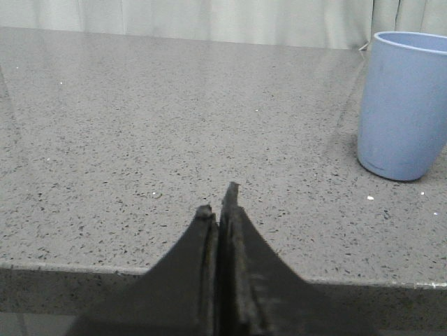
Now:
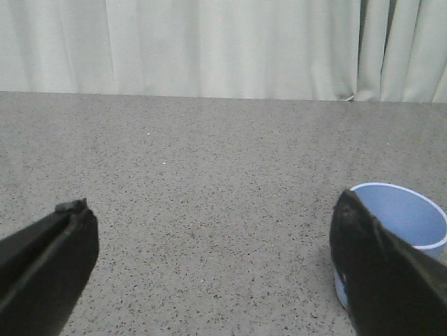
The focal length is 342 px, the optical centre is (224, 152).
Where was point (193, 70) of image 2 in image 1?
[203, 11]
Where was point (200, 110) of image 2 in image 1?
[209, 49]
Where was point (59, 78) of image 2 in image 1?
[66, 16]
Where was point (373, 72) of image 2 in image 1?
[387, 19]
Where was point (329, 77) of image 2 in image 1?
[342, 24]
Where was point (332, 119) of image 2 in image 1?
[345, 60]
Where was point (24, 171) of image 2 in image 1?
[26, 76]
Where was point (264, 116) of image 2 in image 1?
[275, 56]
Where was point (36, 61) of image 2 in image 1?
out of view
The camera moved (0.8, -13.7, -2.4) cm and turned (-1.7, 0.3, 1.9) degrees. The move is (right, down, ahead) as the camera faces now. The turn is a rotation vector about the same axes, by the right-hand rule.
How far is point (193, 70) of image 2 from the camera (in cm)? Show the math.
Same point in image 1: (203, 11)
Lens distortion: small
Corrected for the turn = (203, 11) rotated by (1.7, -0.3, -1.9) degrees = (196, 0)
Parallax in y = 0 - 70 = -70 px
Pixels from centre = 0 - 152 = -152 px
Depth = (focal length × move down - pixels from centre × move ahead) / parallax = (342 × (-13.7) - (-152) × (-2.4)) / (-70) = (-4685.4 - 364.8) / (-70) = -5050.2 / (-70) = 72.1 cm
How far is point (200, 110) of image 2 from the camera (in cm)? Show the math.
Same point in image 1: (209, 49)
Lens distortion: small
Corrected for the turn = (209, 49) rotated by (1.7, -0.3, -1.9) degrees = (203, 38)
Parallax in y = 38 - 110 = -72 px
Pixels from centre = 38 - 152 = -114 px
Depth = (focal length × move down - pixels from centre × move ahead) / parallax = (342 × (-13.7) - (-114) × (-2.4)) / (-72) = (-4685.4 - 273.6) / (-72) = -4959 / (-72) = 68.9 cm
